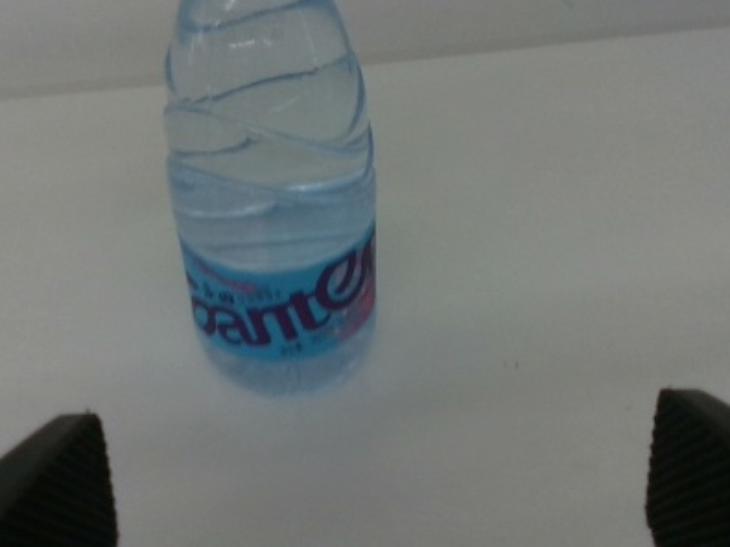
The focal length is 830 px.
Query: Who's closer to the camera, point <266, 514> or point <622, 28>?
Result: Point <266, 514>.
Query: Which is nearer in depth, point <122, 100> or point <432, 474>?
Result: Point <432, 474>.
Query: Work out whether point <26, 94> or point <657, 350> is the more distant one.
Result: Point <26, 94>.
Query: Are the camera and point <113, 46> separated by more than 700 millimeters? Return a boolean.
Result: False
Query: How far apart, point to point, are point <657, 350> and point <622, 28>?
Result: About 363 millimeters.
